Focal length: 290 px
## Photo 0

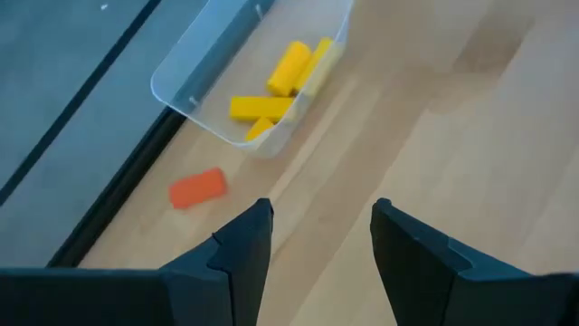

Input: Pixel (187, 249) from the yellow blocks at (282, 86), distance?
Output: 21.0 centimeters
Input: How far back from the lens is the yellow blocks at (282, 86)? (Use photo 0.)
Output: 32.9 centimeters
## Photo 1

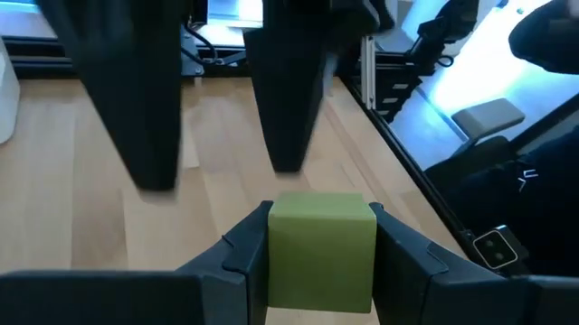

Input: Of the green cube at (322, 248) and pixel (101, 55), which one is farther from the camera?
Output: the green cube at (322, 248)
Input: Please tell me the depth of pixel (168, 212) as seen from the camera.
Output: 34.9 centimeters
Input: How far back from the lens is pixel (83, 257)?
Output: 29.3 centimeters
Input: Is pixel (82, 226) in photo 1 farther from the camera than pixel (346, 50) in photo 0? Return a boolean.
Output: false
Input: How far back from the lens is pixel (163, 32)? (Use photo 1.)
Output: 7.0 centimeters
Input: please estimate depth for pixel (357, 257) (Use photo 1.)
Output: 9.1 centimeters
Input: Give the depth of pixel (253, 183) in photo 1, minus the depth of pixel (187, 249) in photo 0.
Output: 8.7 centimeters
